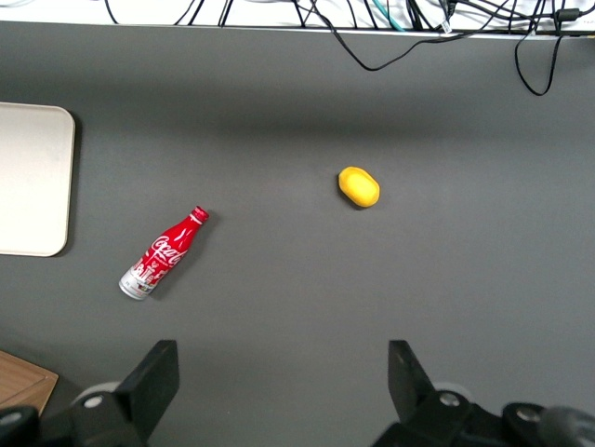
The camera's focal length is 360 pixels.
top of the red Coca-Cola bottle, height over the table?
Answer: 4.6 centimeters.
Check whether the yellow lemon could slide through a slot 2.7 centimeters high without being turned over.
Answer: No.
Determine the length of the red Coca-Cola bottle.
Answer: 19.3 centimeters.
